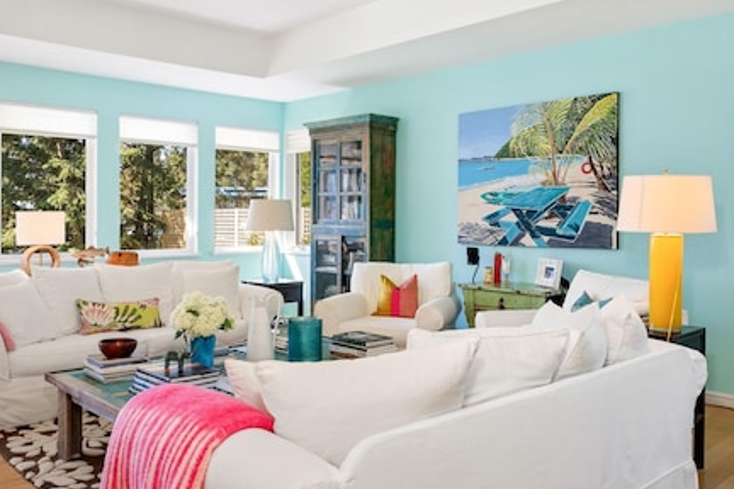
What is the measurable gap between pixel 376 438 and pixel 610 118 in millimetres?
3897

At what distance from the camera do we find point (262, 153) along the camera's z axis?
766cm

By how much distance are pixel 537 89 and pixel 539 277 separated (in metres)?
1.46

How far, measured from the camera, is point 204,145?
23.1ft

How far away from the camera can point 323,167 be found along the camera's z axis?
6601mm

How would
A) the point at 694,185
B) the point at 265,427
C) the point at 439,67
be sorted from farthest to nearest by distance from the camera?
the point at 439,67 → the point at 694,185 → the point at 265,427

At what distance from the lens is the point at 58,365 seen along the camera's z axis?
12.9 ft

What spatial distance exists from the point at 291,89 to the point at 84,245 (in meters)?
2.52

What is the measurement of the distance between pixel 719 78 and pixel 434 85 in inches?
92.9

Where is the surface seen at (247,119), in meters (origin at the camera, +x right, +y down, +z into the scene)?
(-1.31, -1.37, 7.35)

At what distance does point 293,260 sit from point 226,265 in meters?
2.40

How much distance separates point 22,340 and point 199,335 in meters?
1.48

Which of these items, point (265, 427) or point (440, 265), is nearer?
point (265, 427)

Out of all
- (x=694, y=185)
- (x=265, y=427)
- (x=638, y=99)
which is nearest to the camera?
(x=265, y=427)

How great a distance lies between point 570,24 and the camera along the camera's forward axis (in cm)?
457

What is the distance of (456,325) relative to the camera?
5.74m

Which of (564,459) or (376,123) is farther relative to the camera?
(376,123)

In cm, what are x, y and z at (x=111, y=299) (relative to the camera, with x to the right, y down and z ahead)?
(-171, 37, 448)

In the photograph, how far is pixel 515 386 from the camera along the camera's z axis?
2098 millimetres

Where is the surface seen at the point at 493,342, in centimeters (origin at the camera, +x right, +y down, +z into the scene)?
(39, 30, 213)

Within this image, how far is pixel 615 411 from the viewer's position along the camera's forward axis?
233 cm

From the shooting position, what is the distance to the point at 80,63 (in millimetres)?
5603
